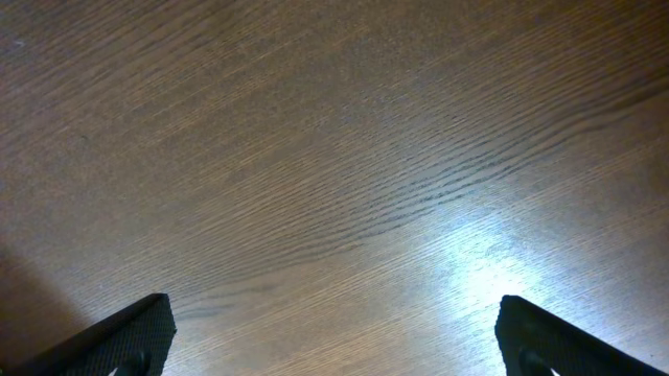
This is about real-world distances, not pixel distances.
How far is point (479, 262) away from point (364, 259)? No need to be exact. 9 cm
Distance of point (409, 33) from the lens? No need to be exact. 21 cm
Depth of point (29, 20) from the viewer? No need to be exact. 20 cm
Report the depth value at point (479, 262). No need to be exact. 26 cm
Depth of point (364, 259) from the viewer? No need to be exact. 26 cm
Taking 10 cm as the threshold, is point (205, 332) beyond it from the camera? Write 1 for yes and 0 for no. 1
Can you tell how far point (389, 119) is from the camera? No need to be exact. 23 cm
